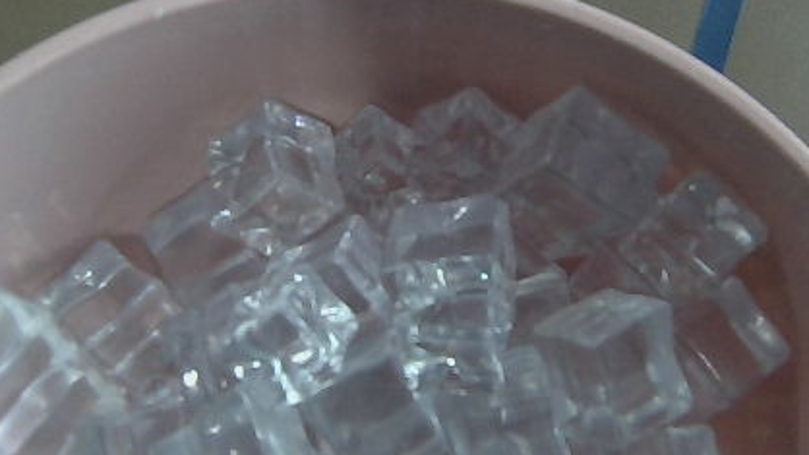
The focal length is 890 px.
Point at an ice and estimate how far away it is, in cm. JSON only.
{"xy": [604, 347], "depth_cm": 18.0}
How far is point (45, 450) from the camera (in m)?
0.181
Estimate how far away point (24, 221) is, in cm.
17.1
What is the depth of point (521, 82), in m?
0.173
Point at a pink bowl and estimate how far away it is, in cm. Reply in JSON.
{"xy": [55, 155], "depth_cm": 16.1}
